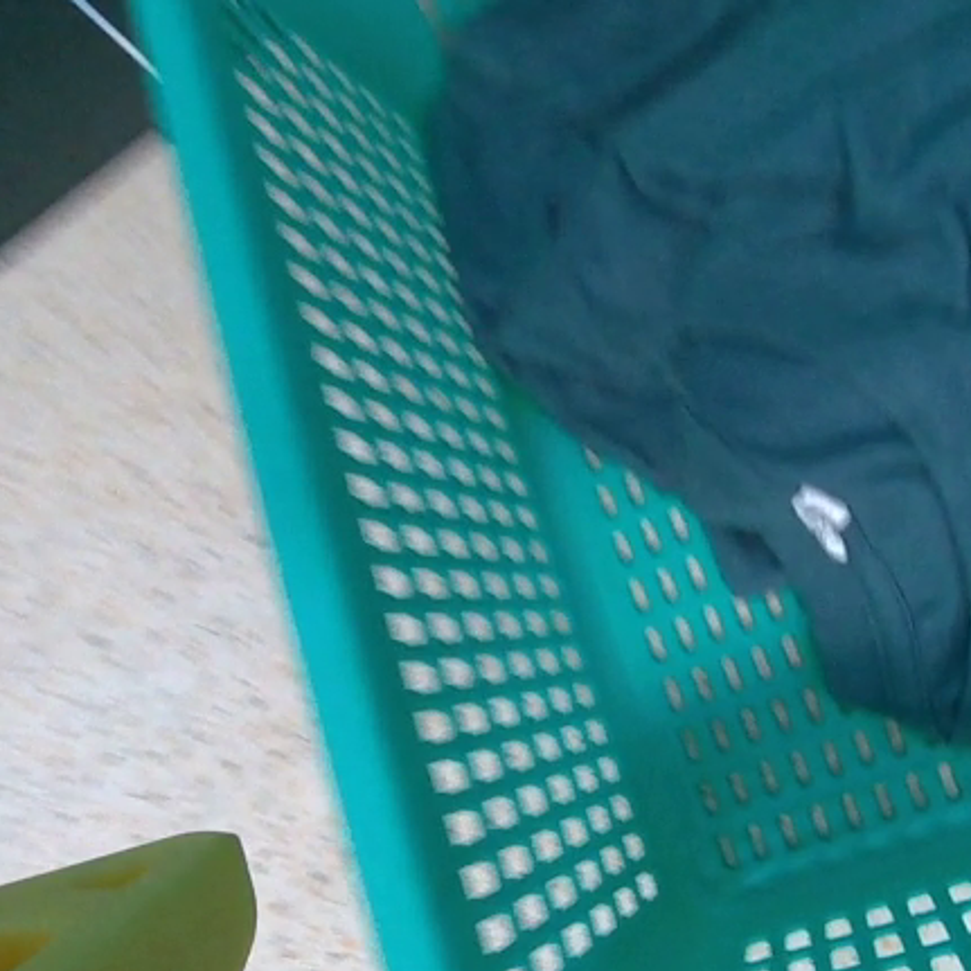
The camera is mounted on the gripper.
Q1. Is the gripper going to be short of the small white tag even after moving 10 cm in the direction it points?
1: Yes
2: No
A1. 1

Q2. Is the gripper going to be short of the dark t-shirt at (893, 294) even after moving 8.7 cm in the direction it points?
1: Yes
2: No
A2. 1

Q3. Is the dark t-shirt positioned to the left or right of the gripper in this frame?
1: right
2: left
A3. 1

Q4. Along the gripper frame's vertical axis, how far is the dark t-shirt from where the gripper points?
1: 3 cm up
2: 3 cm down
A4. 1

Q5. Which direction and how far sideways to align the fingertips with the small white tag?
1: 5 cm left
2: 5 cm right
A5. 2

